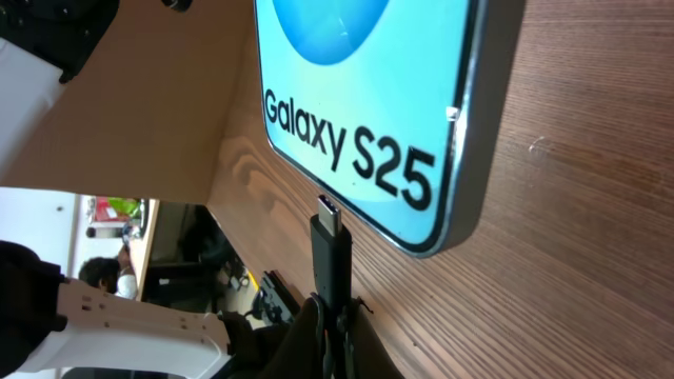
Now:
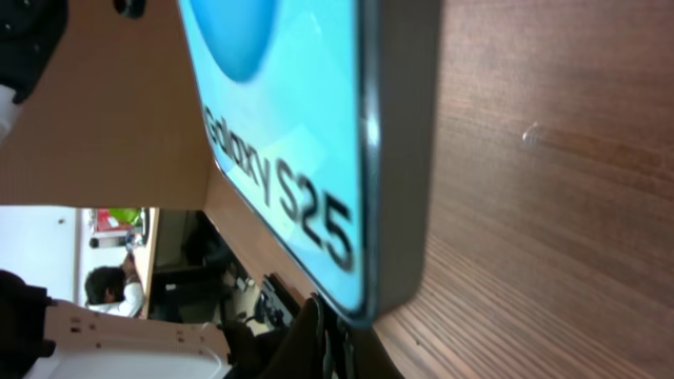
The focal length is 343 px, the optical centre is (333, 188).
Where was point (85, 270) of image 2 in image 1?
[80, 259]
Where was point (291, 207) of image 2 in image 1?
[365, 167]
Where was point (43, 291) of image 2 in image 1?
[57, 268]
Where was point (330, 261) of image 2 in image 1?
[403, 205]
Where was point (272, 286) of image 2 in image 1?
[271, 283]
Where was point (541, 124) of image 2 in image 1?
[547, 137]
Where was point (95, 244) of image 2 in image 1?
[91, 234]
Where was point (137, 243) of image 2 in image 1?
[134, 235]
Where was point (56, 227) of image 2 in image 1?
[54, 214]
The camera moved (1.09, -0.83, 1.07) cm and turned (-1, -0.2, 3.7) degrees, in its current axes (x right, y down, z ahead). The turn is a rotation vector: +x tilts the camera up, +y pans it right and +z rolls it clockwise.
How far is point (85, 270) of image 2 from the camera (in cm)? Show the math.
In image 1: (80, 259)
Lens distortion: small
With the camera's turn undone = (80, 259) rotated by (1, 0.2, -3.7) degrees = (88, 269)
Shift in x = 88 - 85 = 3 px, too small to triangulate
Depth: about 238.5 cm
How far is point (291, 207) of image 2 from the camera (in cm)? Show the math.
In image 1: (365, 167)
Lens distortion: small
With the camera's turn undone = (365, 167) rotated by (1, 0.2, -3.7) degrees = (365, 159)
Shift in x = 365 - 291 = 74 px
Pixels from centre = 365 - 333 = 32 px
Depth = (focal length * move right - pixels from centre * move ahead) / shift = (343 * 1.09 - 32 * 1.07) / 74 = (373.87 - 34.24) / 74 = 339.63 / 74 = 4.6 cm
